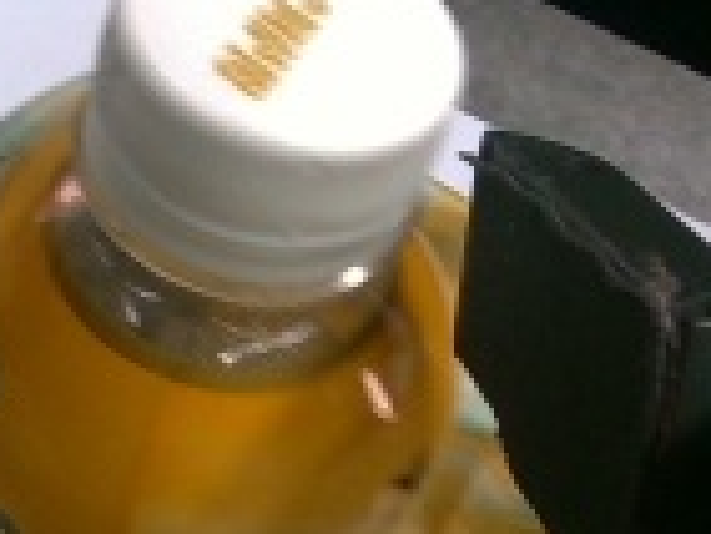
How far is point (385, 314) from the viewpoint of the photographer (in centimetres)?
9.5

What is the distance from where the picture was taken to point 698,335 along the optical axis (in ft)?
0.26

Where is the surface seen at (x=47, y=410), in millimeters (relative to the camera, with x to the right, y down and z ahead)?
(-26, 12, 90)

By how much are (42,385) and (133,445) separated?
0.02 metres

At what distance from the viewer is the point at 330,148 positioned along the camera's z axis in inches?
3.29

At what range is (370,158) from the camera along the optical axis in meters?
0.09

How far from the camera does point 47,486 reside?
97 millimetres

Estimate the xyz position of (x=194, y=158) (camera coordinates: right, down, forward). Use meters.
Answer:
(-0.012, -0.008, 0.084)

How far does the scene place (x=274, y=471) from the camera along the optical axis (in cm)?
10.6

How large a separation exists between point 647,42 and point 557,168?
1.25m

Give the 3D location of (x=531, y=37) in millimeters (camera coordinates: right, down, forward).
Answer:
(206, -279, 1374)

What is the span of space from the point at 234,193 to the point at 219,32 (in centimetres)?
1.3

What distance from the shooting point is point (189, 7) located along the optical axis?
0.281 feet

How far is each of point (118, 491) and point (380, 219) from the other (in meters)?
0.04

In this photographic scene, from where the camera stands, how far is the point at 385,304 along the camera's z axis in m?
0.09

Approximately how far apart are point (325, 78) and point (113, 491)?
0.04 m

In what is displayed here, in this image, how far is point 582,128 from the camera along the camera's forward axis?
1.31 m
